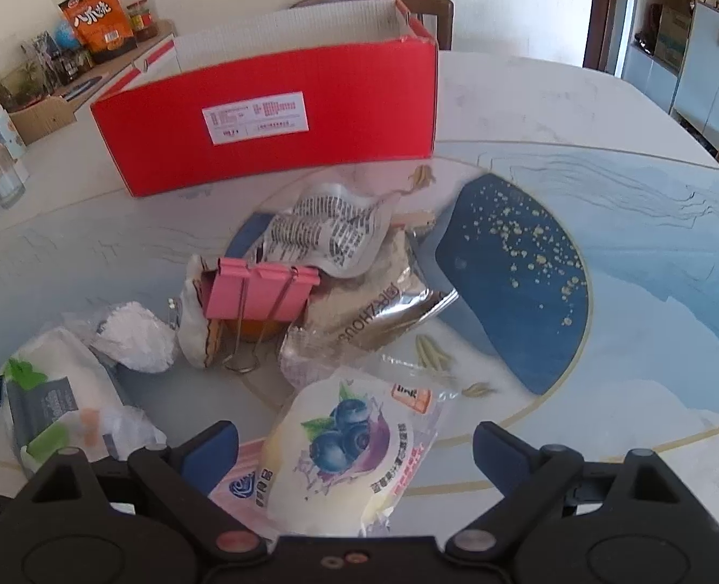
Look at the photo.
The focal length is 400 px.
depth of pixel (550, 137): 35 cm.
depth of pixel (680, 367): 19 cm.
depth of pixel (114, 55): 81 cm.
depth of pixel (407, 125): 31 cm.
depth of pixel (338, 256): 20 cm.
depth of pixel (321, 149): 32 cm.
